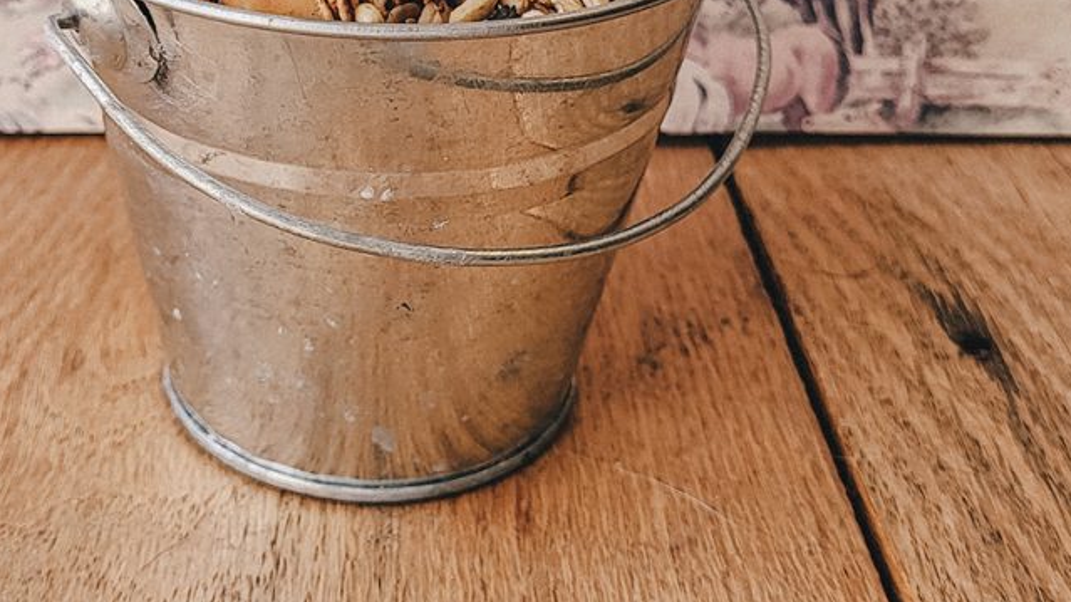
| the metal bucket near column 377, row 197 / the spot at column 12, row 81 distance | 14.2 cm |
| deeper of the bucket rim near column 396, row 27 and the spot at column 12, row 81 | the spot at column 12, row 81 |
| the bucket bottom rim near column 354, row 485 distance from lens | 34.9 cm |
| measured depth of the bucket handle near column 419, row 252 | 31.4 cm |
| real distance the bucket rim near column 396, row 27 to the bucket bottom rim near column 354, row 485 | 8.4 cm |
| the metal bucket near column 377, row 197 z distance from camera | 31.8 cm |
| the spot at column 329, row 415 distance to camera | 34.2 cm |
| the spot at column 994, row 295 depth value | 39.3 cm |
